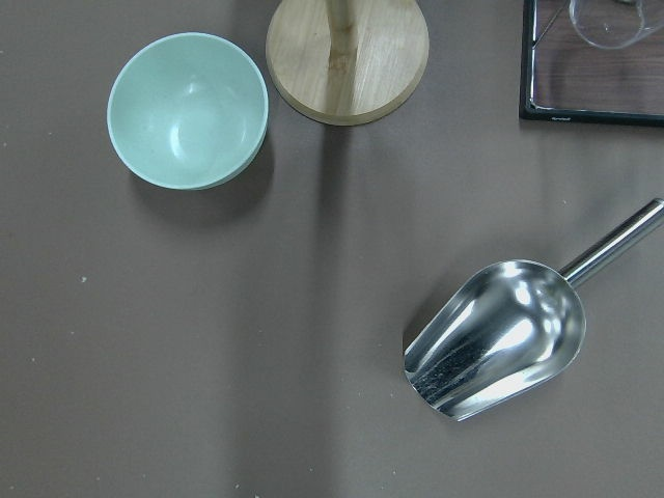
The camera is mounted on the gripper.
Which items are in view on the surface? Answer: The items in view are a pale green bowl, a round wooden base with a post, a metal scoop, a dark-edged tray or board, and a clear transparent object.
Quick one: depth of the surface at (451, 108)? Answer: about 43.7 centimetres
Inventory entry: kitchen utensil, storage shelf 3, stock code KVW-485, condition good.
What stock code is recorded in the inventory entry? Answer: The recorded stock code is KVW-485.
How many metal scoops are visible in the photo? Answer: There is one metal scoop visible in the photo.
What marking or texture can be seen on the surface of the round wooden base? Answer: The round wooden base shows a natural wood grain.
